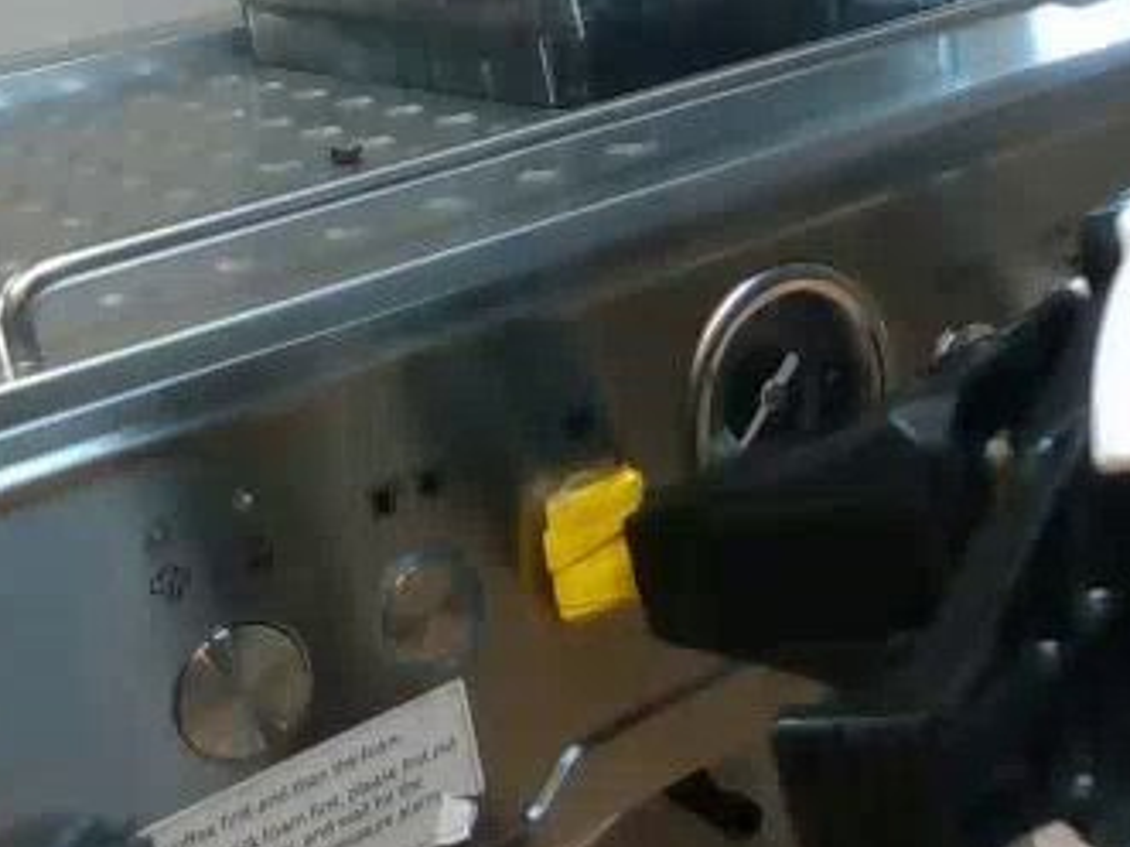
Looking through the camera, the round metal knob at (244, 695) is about 28.2 cm away.
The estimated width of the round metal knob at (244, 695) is 2.0 cm.
